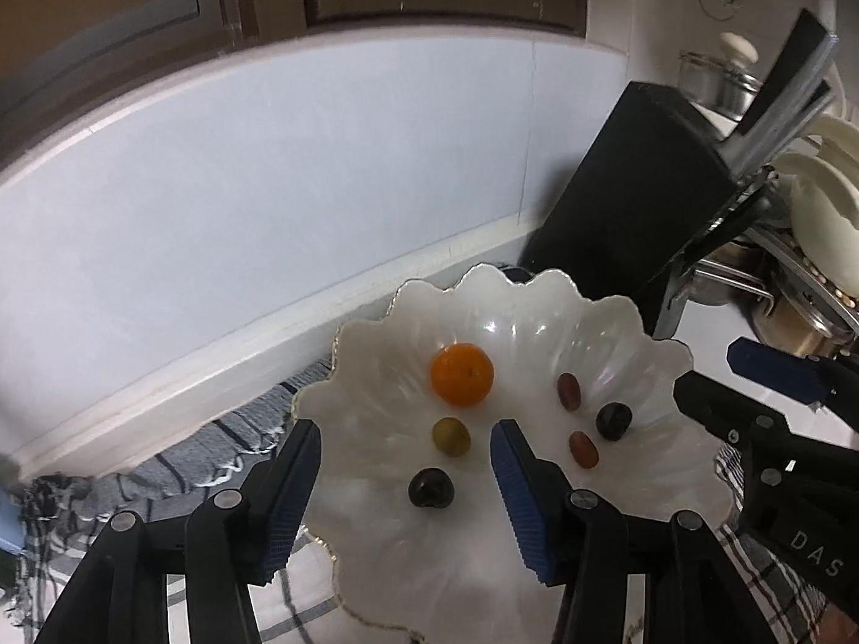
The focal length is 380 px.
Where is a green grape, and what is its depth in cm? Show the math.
Location: (450, 436)
Edge pixels: (436, 422), (466, 452)
Apparent span = √((466 − 436)² + (452 − 422)²) = 42 px
Real span ≈ 3.0 cm
Distance = focal length × real span ÷ apparent span = 380 × 3.0 ÷ 42 = 27.1 cm
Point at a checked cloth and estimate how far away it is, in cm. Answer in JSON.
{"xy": [337, 638], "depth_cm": 17.4}
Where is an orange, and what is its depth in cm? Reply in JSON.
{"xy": [462, 374], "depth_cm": 26.2}
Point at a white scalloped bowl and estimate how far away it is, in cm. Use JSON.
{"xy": [624, 342], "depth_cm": 26.3}
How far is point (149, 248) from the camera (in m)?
0.198
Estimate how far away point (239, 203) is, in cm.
21.8
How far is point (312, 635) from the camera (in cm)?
17.5
